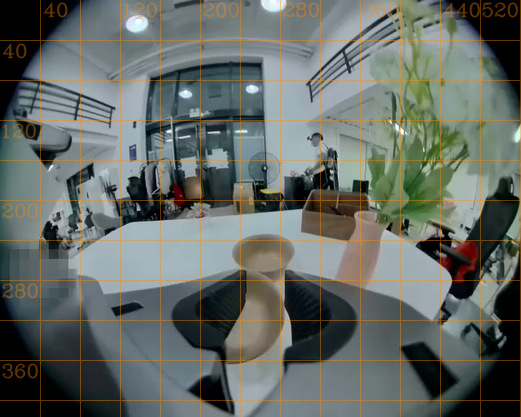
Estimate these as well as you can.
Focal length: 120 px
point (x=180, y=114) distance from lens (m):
2.68
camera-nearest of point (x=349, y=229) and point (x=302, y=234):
point (x=349, y=229)
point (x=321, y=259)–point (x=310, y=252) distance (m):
0.04
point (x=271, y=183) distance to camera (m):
3.53
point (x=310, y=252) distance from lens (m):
0.30
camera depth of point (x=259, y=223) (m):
0.47
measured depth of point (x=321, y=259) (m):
0.27
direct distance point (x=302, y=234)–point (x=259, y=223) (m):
0.17
